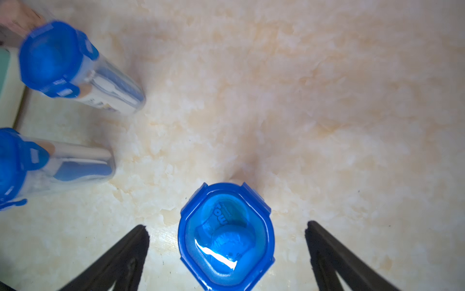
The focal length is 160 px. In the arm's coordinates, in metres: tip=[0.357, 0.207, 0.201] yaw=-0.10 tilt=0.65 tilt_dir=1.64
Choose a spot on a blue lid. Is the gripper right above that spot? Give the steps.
Blue lid: pixel (225, 231)
Spot straight below the gripper: (235, 211)
Error right in the image: about -0.008 m
Error up in the image: about -0.016 m
Image right, in the arm's axes = (cos(yaw), sin(yaw)) = (cos(-0.10), sin(-0.10)) = (0.995, -0.100)
Image up, in the arm's axes = (-sin(yaw), cos(yaw)) = (0.100, 0.995)
Move = error right * image right + error up * image up = -0.008 * (0.995, -0.100) + (-0.016) * (0.100, 0.995) = (-0.010, -0.015) m
Goal = tip + move = (0.357, 0.207) + (-0.010, -0.015) = (0.347, 0.192) m
Length of the move = sqrt((-0.010)^2 + (-0.015)^2) = 0.018 m
Lined up (within 0.02 m)? 0.018 < 0.02, so yes
